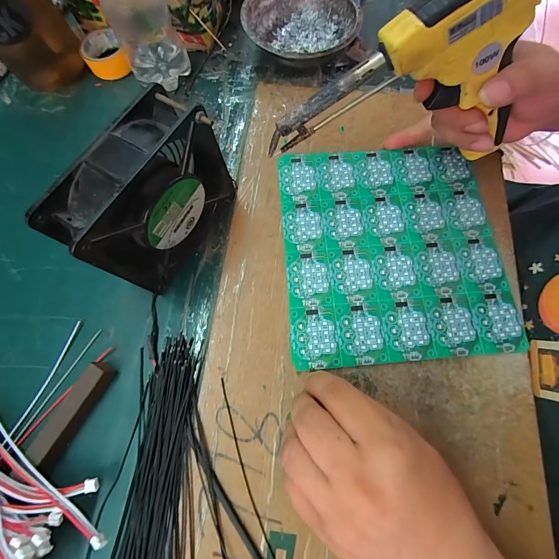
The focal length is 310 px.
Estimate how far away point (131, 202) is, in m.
0.21
